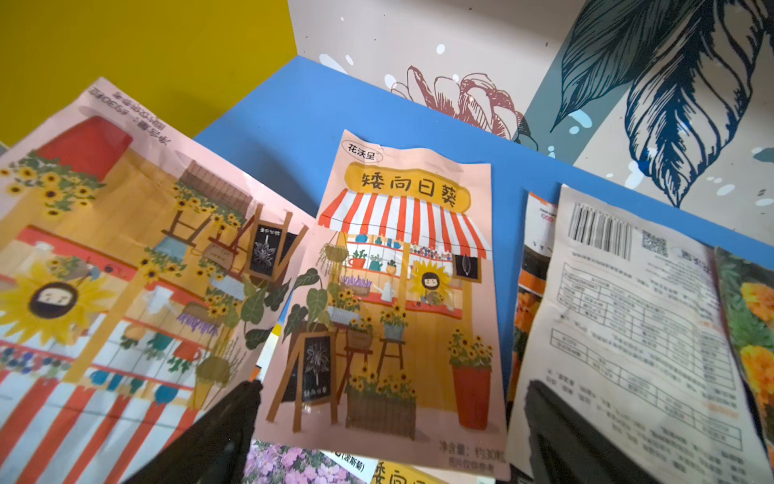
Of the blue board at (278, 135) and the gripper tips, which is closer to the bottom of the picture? The gripper tips.
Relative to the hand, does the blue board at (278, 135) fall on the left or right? Left.
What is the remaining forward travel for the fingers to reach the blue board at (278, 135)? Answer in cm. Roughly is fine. 15 centimetres.
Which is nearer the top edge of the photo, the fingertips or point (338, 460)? The fingertips.
